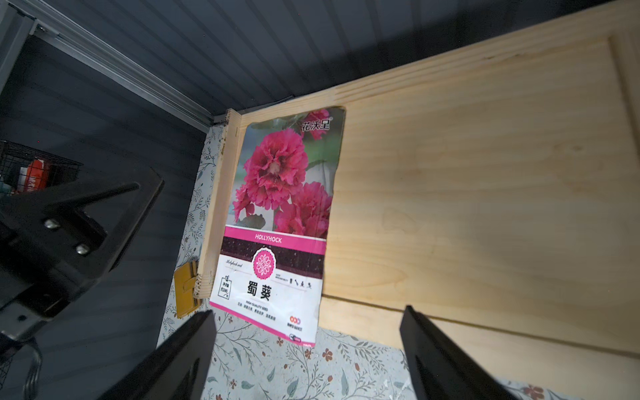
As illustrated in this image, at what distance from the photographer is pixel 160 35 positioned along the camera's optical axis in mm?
445

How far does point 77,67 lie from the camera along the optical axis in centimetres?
47.5

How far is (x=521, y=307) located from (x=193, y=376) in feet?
0.505

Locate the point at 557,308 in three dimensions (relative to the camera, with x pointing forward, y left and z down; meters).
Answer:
(0.109, -0.121, 0.051)

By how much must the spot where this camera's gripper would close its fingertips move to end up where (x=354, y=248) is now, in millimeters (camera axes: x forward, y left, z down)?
(71, -32, -15)

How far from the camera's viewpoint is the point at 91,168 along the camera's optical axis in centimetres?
49.6

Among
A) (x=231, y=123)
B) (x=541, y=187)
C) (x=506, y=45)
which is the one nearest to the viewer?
(x=541, y=187)

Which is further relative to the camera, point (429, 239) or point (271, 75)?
point (271, 75)

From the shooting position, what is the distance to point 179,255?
621 mm

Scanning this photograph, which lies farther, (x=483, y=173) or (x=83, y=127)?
(x=83, y=127)

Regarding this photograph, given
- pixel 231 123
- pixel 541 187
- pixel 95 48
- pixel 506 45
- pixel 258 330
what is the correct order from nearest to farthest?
pixel 541 187
pixel 506 45
pixel 231 123
pixel 258 330
pixel 95 48

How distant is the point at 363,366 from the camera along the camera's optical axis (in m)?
0.332

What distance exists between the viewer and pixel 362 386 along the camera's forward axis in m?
0.326

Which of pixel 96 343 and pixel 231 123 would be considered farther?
pixel 96 343

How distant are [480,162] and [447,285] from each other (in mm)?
74

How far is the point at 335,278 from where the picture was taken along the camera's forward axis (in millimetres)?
167

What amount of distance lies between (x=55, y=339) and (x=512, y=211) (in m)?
0.756

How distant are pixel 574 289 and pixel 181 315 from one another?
647 mm

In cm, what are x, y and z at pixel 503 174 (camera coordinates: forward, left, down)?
(13.3, -11.5, -1.2)

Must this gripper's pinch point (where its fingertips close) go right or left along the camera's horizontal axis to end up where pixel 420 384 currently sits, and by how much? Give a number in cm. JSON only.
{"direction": "right", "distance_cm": 4.3}

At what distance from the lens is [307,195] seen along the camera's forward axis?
189mm

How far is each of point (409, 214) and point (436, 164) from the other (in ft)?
0.120

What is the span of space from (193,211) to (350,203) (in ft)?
1.870

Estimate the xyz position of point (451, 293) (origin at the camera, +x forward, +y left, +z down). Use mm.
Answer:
(131, -83, 53)

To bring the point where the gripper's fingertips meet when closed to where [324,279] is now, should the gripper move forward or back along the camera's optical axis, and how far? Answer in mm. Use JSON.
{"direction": "forward", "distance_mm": 76}

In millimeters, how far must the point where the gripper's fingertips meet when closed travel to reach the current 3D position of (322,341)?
326

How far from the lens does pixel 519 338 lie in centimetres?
10.9
